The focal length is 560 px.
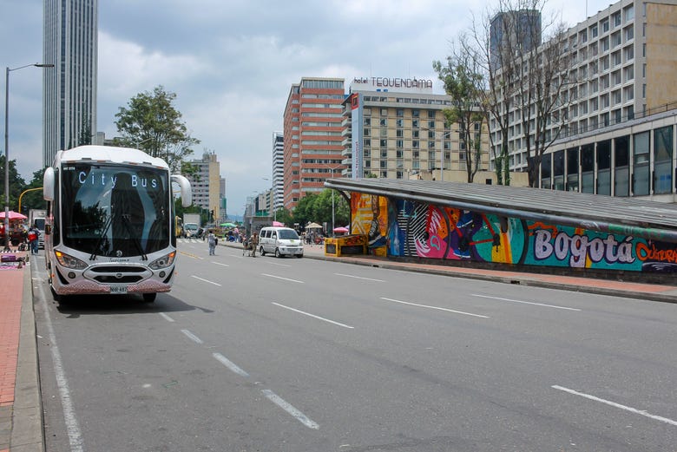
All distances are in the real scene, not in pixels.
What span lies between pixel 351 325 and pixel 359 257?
24516 mm

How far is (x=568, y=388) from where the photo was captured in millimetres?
5941

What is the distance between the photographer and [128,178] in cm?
1155

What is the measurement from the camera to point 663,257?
17344 millimetres

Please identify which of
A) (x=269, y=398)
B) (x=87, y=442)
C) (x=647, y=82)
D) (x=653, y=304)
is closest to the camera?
(x=87, y=442)

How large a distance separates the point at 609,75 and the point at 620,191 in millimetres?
33730

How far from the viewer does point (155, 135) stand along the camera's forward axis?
47375 millimetres

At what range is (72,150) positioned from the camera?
11820mm

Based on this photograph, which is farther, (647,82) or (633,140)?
(647,82)

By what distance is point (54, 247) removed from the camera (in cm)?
1094

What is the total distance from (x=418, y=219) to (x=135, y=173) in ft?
65.0

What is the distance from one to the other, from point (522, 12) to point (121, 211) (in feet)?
109

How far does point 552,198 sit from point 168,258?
64.0ft

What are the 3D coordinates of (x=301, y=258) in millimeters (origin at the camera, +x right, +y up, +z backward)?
(-2346, -2098, -35625)

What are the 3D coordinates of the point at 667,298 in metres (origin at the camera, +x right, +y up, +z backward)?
(8.30, -1.84, -14.12)

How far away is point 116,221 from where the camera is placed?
11273 millimetres

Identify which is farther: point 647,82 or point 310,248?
point 647,82

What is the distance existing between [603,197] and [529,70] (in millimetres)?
12312

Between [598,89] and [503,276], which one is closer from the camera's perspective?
[503,276]

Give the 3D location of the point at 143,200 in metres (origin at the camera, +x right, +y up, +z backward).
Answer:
(-4.04, 0.52, -11.61)

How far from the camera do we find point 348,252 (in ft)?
118

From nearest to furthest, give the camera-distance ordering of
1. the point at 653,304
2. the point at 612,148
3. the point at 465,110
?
the point at 653,304 < the point at 465,110 < the point at 612,148

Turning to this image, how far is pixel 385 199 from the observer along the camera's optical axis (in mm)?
32906
